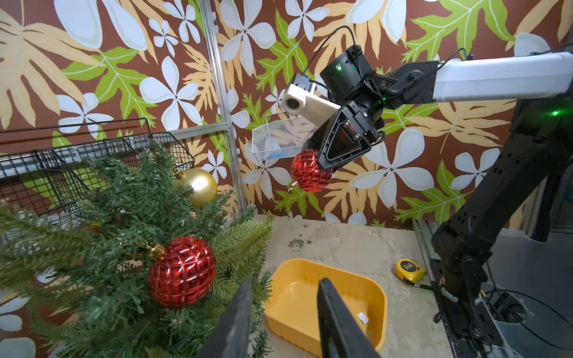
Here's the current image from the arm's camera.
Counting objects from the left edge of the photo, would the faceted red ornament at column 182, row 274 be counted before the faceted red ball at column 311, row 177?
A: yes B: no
A
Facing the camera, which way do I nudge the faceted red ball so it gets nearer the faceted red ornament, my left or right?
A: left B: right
B
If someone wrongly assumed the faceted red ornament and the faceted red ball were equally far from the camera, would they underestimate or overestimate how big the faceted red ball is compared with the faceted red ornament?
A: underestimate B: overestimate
A
